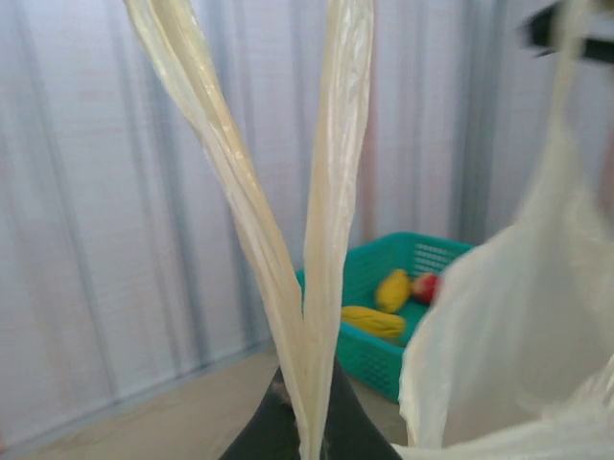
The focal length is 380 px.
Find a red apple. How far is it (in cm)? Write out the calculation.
Position in the image: (425, 285)
Edges: (420, 301), (427, 273)
Size in pixels = sqrt((427 - 420)^2 + (301 - 273)^2) = 29 px
True size: about 5.2 cm
Distance = focal length * true size / size in pixels = 380 * 5.2 / 29 = 68.1 cm
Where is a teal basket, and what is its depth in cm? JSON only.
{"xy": [369, 358], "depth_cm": 44.9}
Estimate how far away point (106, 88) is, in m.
0.44
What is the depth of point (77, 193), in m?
0.44
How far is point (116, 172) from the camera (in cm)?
46.0
